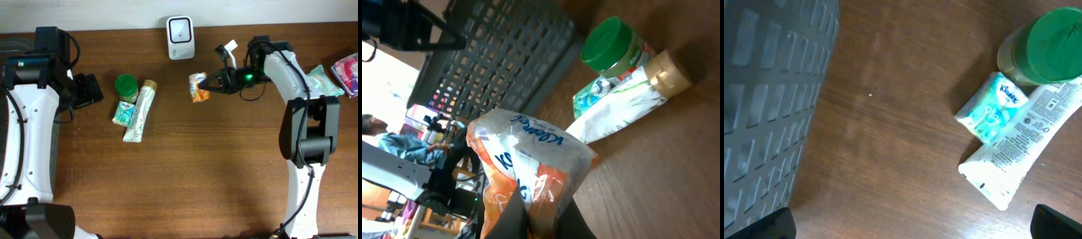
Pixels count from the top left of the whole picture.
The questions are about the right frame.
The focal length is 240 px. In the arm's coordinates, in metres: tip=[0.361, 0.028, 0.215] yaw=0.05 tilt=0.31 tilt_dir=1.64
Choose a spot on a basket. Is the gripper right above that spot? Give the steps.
Basket: pixel (743, 111)
Where the gripper would land: (915, 134)
Gap right in the image ~ -0.093 m
Gap up in the image ~ 0.039 m
Image right, in the arm's axes = (cos(yaw), sin(yaw)) = (cos(0.05), sin(0.05)) = (0.999, 0.050)
Image up, in the arm's axes = (-sin(yaw), cos(yaw)) = (-0.050, 0.999)
Move = gap right * image right + gap up * image up = -0.093 * (0.999, 0.050) + 0.039 * (-0.050, 0.999) = (-0.095, 0.034) m
Goal = tip + move = (0.361, 0.028) + (-0.095, 0.034) = (0.266, 0.062) m
Length of the move = sqrt((-0.095)**2 + 0.034**2) = 0.101 m
Lined up (within 0.02 m)? 0.101 >= 0.02, so no
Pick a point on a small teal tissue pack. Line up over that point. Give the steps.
Small teal tissue pack: pixel (996, 110)
Where the gripper would land: (915, 134)
Gap right in the image ~ 0.094 m
Gap up in the image ~ 0.034 m
Image right, in the arm's axes = (cos(yaw), sin(yaw)) = (cos(0.05), sin(0.05)) = (0.999, 0.050)
Image up, in the arm's axes = (-sin(yaw), cos(yaw)) = (-0.050, 0.999)
Move = gap right * image right + gap up * image up = 0.094 * (0.999, 0.050) + 0.034 * (-0.050, 0.999) = (0.092, 0.039) m
Goal = tip + move = (0.361, 0.028) + (0.092, 0.039) = (0.453, 0.067) m
Length of the move = sqrt(0.092**2 + 0.039**2) = 0.100 m
Already lined up (within 0.02 m)? 0.100 >= 0.02, so no
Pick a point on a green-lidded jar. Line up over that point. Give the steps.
Green-lidded jar: pixel (1054, 41)
Where the gripper would land: (915, 134)
Gap right in the image ~ 0.126 m
Gap up in the image ~ 0.100 m
Image right, in the arm's axes = (cos(yaw), sin(yaw)) = (cos(0.05), sin(0.05)) = (0.999, 0.050)
Image up, in the arm's axes = (-sin(yaw), cos(yaw)) = (-0.050, 0.999)
Move = gap right * image right + gap up * image up = 0.126 * (0.999, 0.050) + 0.100 * (-0.050, 0.999) = (0.121, 0.106) m
Goal = tip + move = (0.361, 0.028) + (0.121, 0.106) = (0.482, 0.134) m
Length of the move = sqrt(0.121**2 + 0.106**2) = 0.161 m
Already lined up (within 0.02 m)? 0.161 >= 0.02, so no
